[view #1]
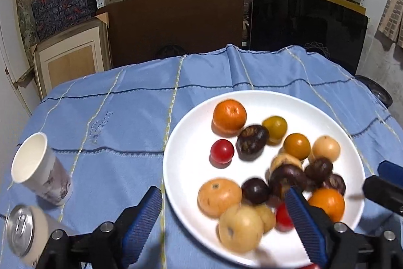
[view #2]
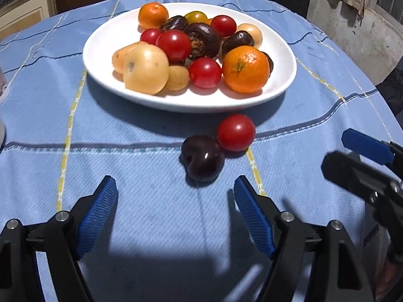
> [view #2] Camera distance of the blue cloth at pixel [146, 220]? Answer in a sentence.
The distance from the camera to the blue cloth at pixel [146, 220] is 4.6 inches.
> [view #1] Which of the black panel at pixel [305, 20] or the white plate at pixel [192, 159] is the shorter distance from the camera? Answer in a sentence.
Between the black panel at pixel [305, 20] and the white plate at pixel [192, 159], the lens is nearest to the white plate.
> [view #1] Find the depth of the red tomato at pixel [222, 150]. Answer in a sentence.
The range from the camera to the red tomato at pixel [222, 150] is 8.7 inches.
